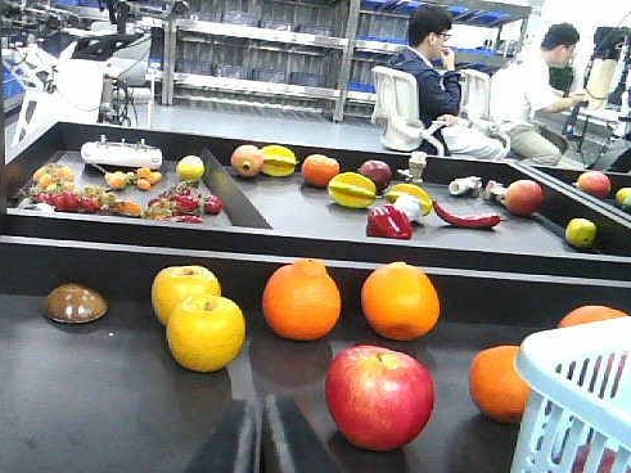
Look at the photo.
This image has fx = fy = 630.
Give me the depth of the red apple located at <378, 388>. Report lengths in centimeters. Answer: 55.1 centimeters.
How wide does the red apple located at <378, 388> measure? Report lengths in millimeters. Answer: Somewhere near 96 millimeters.
